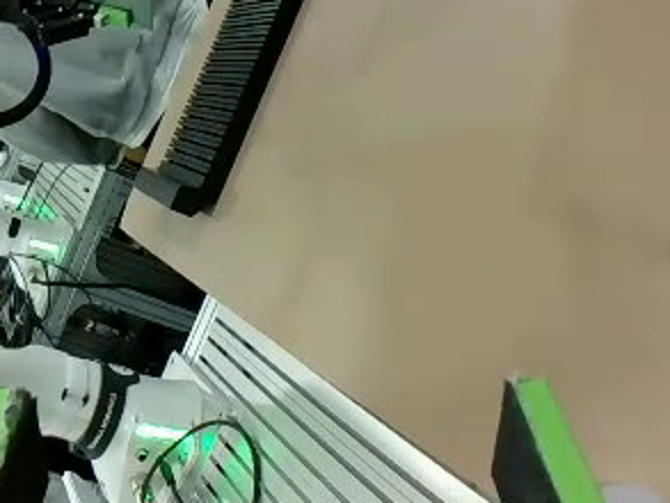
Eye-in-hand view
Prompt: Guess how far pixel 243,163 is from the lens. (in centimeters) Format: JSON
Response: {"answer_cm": 89.8}

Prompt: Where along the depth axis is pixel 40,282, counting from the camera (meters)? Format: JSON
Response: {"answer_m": 2.002}

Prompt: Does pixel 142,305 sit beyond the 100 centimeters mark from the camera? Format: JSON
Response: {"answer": true}

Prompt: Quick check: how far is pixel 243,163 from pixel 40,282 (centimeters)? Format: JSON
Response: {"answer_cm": 129.1}

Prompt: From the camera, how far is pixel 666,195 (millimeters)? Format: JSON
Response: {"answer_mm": 416}

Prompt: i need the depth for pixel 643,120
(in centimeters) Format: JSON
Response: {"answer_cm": 44.4}

